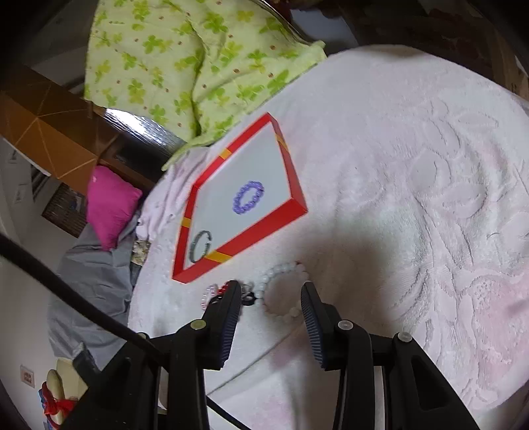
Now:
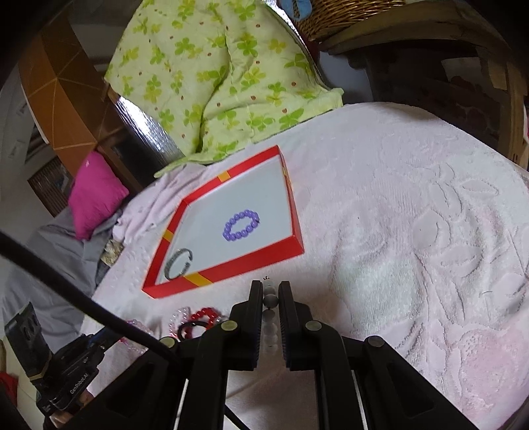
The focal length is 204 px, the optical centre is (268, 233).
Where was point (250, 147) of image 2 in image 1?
[246, 119]
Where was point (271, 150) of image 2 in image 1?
[263, 118]
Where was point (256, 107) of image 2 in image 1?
[242, 79]
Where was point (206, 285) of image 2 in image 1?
[227, 260]
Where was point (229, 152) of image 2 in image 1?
[227, 128]
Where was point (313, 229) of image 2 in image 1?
[313, 187]
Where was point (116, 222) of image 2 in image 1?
[138, 223]
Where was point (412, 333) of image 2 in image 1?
[418, 280]
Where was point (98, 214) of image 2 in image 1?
[119, 221]
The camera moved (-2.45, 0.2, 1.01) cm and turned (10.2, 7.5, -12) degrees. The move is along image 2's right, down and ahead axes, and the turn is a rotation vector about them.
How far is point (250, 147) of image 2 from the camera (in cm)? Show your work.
In image 1: (246, 119)
Lens distortion: too large to triangulate
Estimated depth ≈ 58.7 cm
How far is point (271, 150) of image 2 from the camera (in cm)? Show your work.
In image 1: (263, 118)
Lens distortion: too large to triangulate
Estimated depth ≈ 39.3 cm
